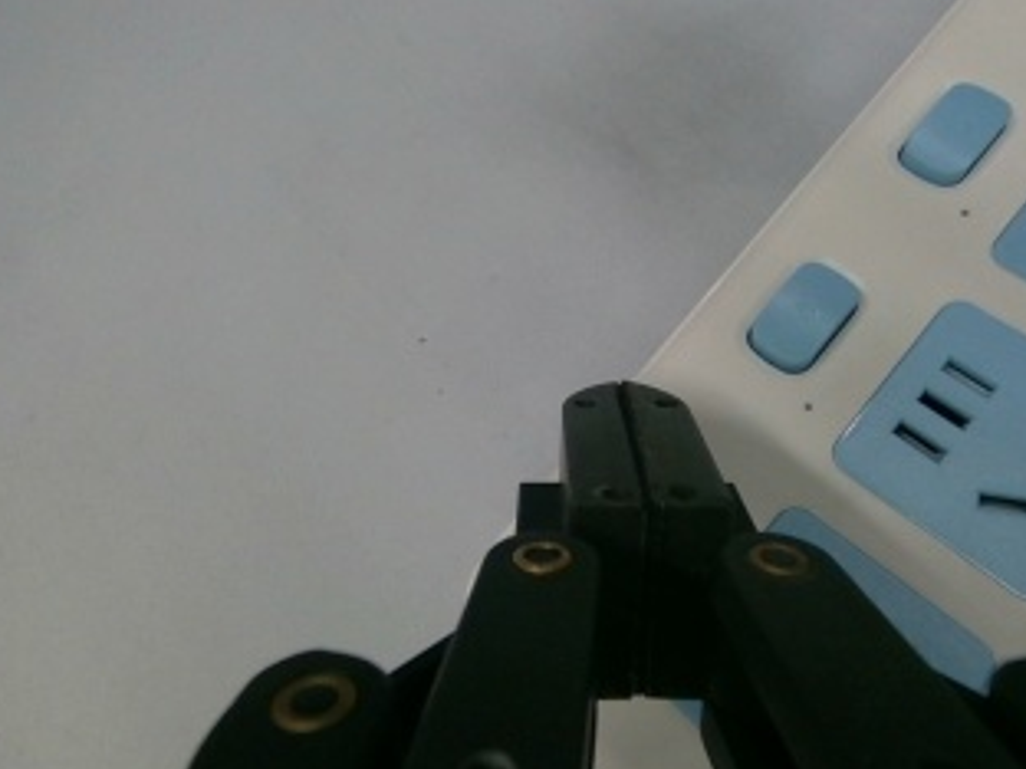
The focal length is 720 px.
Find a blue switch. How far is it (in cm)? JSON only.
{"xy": [804, 317], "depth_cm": 11.5}
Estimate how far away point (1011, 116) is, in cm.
11.9
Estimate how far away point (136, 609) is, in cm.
15.7
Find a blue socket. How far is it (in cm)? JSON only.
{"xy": [1001, 448], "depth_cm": 10.3}
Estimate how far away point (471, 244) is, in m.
0.17
